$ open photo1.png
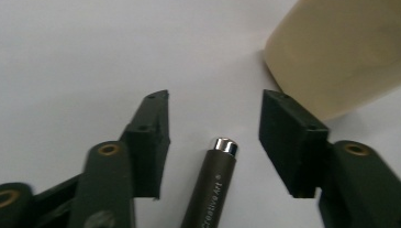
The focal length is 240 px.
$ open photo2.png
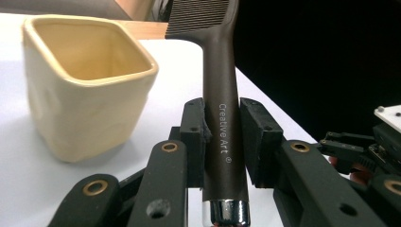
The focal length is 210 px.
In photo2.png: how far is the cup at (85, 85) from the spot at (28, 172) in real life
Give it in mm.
116 millimeters.
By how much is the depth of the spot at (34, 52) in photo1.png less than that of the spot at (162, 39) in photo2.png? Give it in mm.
350 millimeters.
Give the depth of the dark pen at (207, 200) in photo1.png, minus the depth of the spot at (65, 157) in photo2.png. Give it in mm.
-64 millimeters.
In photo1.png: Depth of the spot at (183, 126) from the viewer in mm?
165 millimeters.
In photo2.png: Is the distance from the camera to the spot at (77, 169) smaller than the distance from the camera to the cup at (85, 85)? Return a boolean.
False
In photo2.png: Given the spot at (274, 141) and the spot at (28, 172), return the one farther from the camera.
The spot at (28, 172).
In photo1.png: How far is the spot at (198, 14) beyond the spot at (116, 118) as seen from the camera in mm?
66 millimeters.
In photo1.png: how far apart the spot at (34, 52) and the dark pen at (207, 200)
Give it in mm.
147 millimeters.
